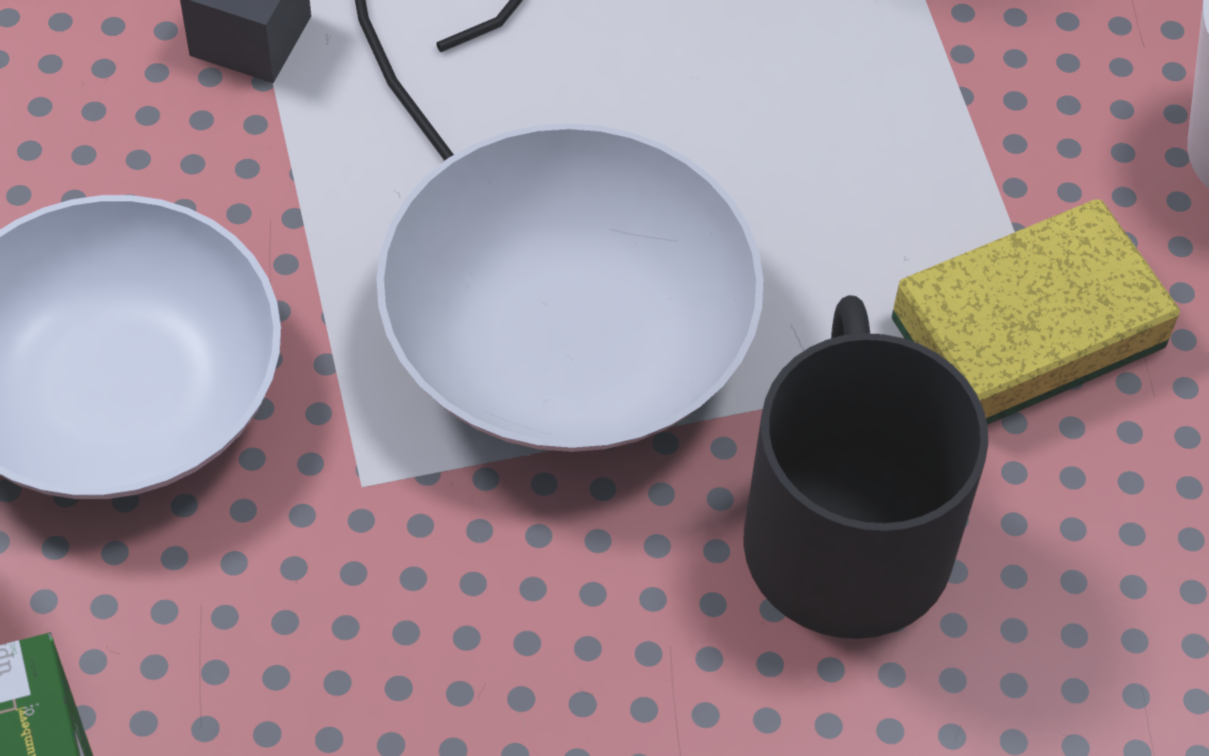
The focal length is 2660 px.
the spot at (x=15, y=353) depth (cm) ... 109
straight-line distance the spot at (x=138, y=359) to the mug at (x=867, y=465) (cm) ... 30
distance from camera to the bowl at (x=570, y=286) (cm) ... 112
the sponge at (x=1039, y=309) to the bowl at (x=570, y=286) straight line (cm) ... 20
line length the spot at (x=196, y=515) to the spot at (x=15, y=449) (cm) ... 8
